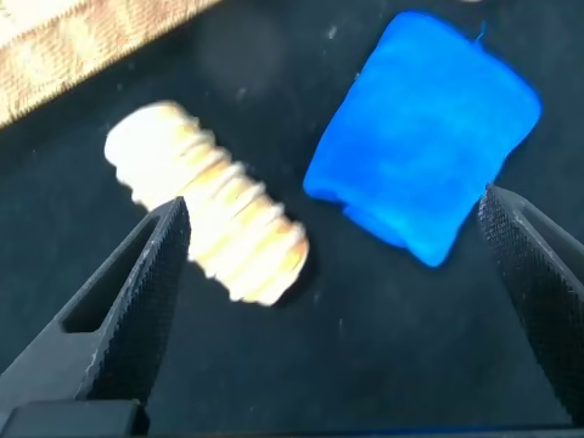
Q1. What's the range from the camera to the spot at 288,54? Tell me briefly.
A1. Estimated at 28.7 centimetres.

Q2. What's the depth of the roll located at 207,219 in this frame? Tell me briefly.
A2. Somewhere near 23.7 centimetres.

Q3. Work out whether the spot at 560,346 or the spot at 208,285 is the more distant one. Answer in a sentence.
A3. It's the spot at 208,285.

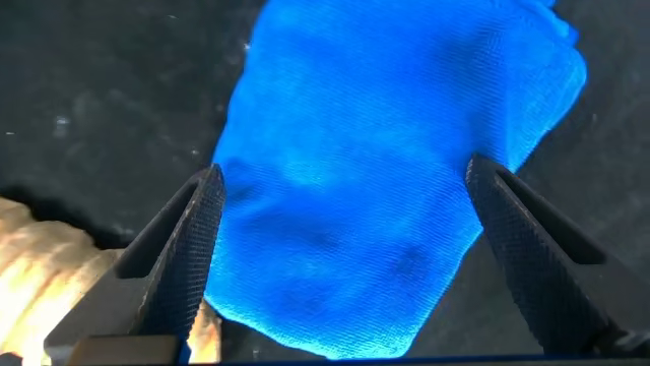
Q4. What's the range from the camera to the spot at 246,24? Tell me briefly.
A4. Estimated at 13.0 centimetres.

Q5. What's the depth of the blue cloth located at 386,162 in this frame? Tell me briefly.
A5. Somewhere near 12.2 centimetres.

